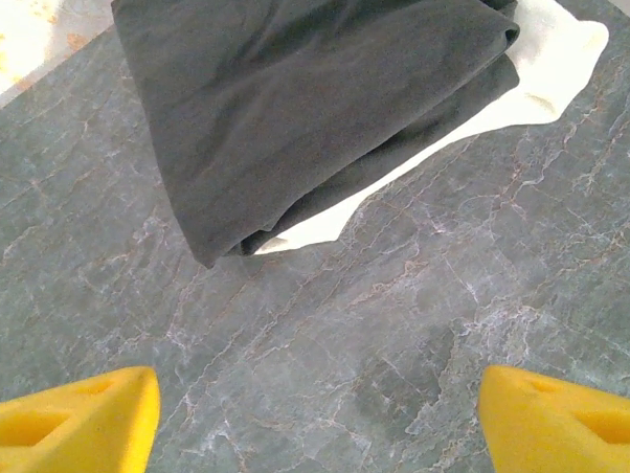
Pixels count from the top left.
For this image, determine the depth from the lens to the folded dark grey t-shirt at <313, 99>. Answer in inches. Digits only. 9.2
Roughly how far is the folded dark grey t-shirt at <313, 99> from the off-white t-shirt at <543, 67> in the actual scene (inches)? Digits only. 5.3
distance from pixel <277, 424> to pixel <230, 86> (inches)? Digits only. 8.4
